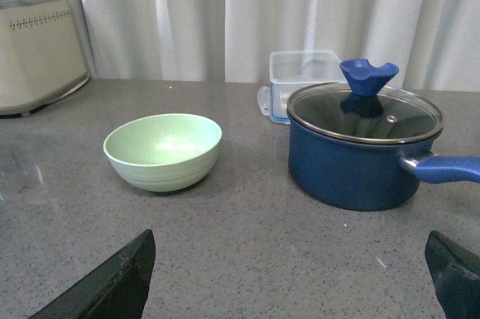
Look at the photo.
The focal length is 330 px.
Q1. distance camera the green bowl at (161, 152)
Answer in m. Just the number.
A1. 0.427

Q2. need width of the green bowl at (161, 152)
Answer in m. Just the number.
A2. 0.121

